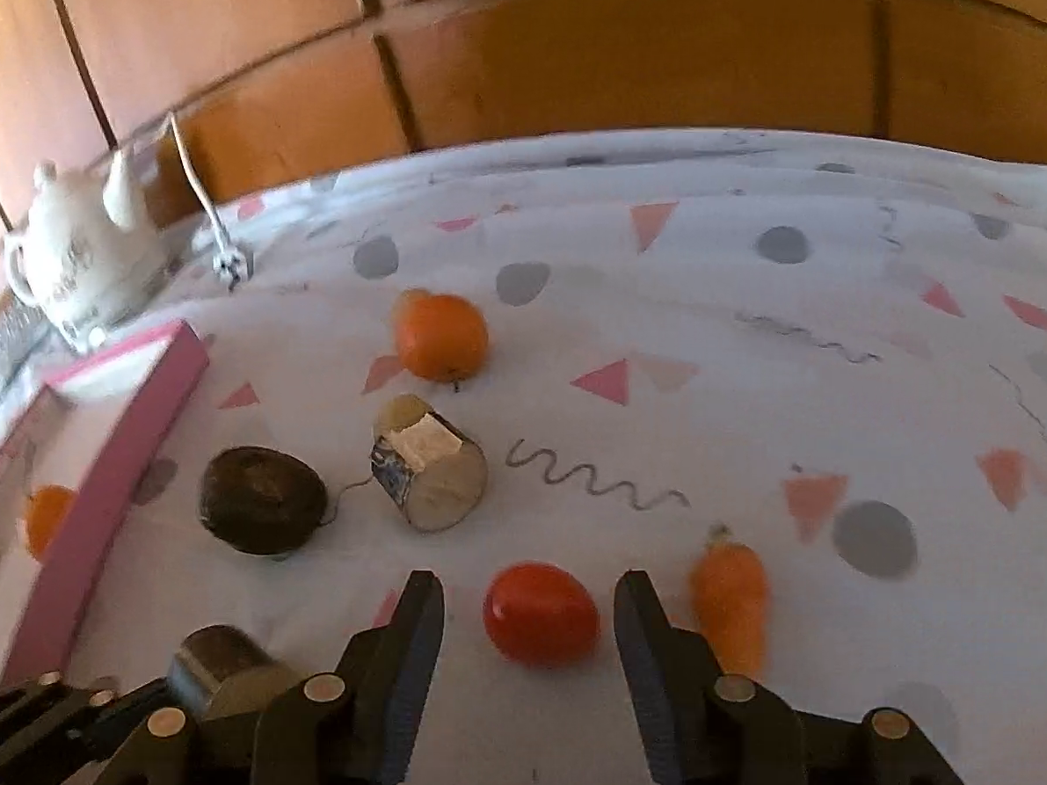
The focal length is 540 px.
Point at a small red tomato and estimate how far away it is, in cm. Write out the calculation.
Position in the image: (541, 618)
Endpoints: (483, 614), (598, 614)
Size in the image = 598 − 483 = 115 px
True size ≈ 2.9 cm
Depth = focal length × true size / size in the image = 540 × 2.9 / 115 = 13.6 cm
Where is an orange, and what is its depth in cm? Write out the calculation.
Position in the image: (443, 340)
Endpoints: (395, 337), (488, 337)
Size in the image = 488 − 395 = 93 px
True size ≈ 3.9 cm
Depth = focal length × true size / size in the image = 540 × 3.9 / 93 = 22.6 cm
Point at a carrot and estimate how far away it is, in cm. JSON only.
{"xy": [726, 578], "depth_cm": 13.0}
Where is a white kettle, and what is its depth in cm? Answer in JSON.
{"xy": [87, 261], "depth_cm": 35.4}
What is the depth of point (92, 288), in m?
0.369
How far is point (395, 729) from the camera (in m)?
0.074
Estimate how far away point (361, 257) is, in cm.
31.0
